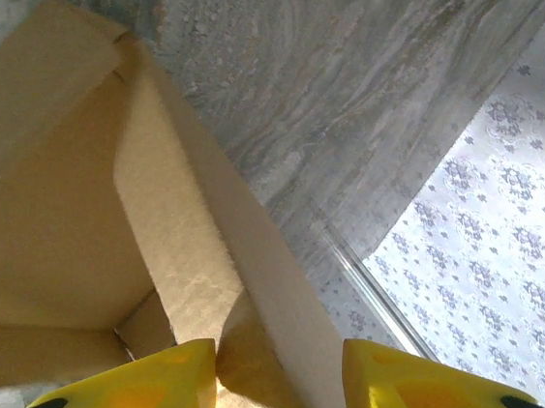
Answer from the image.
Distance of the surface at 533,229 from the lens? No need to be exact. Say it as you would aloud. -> Nineteen inches.
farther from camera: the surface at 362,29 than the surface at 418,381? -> Yes.
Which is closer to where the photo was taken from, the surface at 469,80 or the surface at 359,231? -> The surface at 469,80.
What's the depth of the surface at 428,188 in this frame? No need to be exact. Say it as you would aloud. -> Twenty-five inches.
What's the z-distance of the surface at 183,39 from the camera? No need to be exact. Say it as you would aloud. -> Seven inches.
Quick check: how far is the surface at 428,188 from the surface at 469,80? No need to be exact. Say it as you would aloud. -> Ten inches.
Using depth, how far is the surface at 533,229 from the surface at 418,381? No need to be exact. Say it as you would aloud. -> Twenty-one inches.
